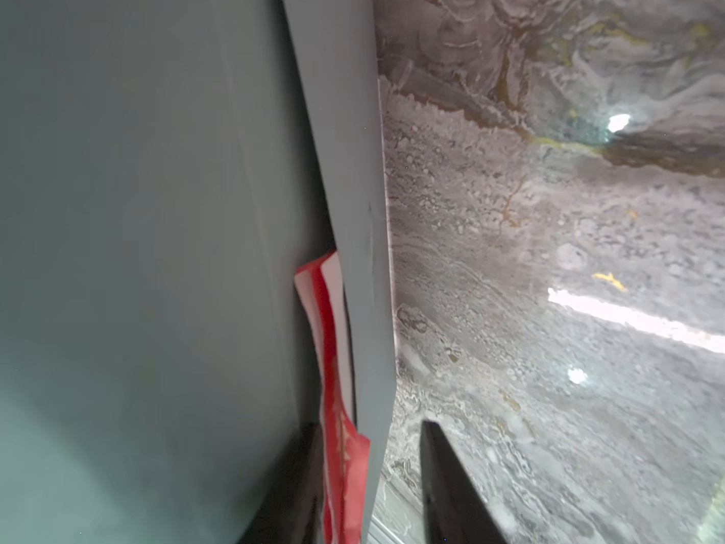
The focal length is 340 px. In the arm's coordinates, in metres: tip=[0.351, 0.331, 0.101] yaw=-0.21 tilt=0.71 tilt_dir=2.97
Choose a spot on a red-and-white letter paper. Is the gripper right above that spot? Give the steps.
Red-and-white letter paper: at (333, 371)
Where the gripper would land: (499, 293)
Error right in the picture ~ -0.015 m
Error up in the picture ~ 0.015 m, after correcting for the viewing angle (in raw pixels, the point is below the landing spot)
Picture right, in the arm's axes = (cos(yaw), sin(yaw)) = (cos(-0.21), sin(-0.21)) = (0.978, -0.208)
Picture up, in the arm's axes = (-sin(yaw), cos(yaw)) = (0.208, 0.978)
Move = error right * picture right + error up * picture up = -0.015 * (0.978, -0.208) + 0.015 * (0.208, 0.978) = (-0.012, 0.018) m
Target = tip + move = (0.351, 0.331) + (-0.012, 0.018) = (0.339, 0.349) m
Length of the move = sqrt((-0.012)**2 + 0.018**2) = 0.022 m
Lined up (within 0.02 m)? 0.022 >= 0.02, so no
